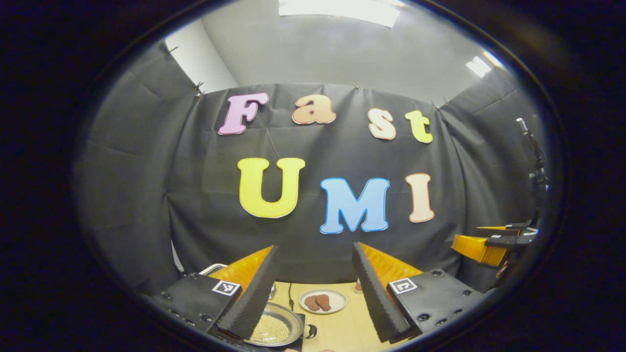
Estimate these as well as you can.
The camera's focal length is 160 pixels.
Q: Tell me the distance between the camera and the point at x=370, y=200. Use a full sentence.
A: From the viewpoint of this photo, the point at x=370, y=200 is 28.4 in away.
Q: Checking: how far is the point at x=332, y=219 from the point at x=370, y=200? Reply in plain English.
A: Straight-line distance, the point at x=332, y=219 to the point at x=370, y=200: 8.4 in.
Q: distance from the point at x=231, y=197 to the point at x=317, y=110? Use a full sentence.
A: Measured point to point, the point at x=231, y=197 and the point at x=317, y=110 are 27.9 in apart.
